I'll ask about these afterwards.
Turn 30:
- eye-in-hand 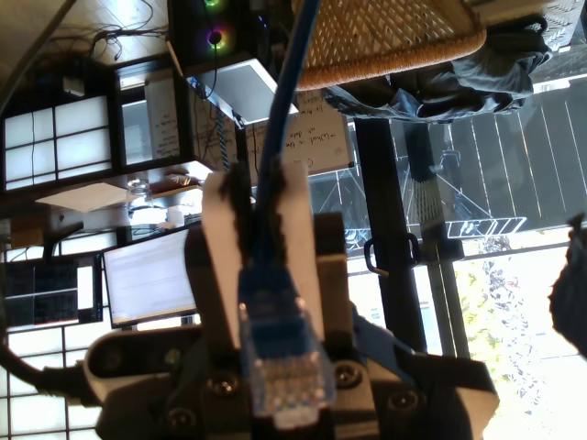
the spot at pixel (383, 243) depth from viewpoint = 2.71 meters
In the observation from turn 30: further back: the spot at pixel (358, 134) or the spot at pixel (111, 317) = The spot at pixel (358, 134)
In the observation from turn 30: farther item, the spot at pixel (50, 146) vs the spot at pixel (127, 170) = The spot at pixel (50, 146)
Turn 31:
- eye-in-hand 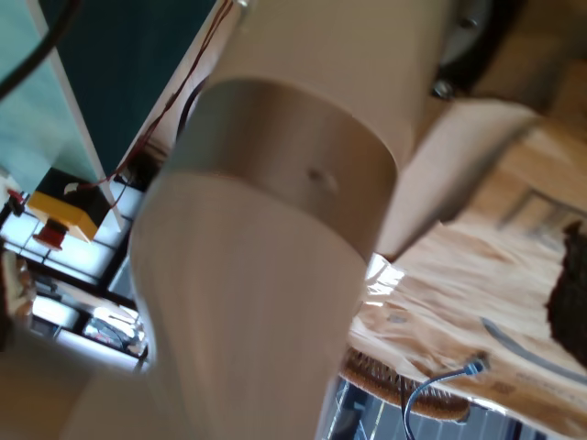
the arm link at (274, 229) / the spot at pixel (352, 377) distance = 1.49 meters
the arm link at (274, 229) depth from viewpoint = 0.18 meters
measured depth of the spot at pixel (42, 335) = 0.17 meters
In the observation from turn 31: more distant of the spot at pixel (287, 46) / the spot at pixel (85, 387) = The spot at pixel (287, 46)
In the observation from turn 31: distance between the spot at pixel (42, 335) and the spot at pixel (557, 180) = 0.20 meters
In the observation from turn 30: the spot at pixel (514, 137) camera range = 3.50 meters
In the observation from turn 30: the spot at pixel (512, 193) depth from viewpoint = 3.44 meters
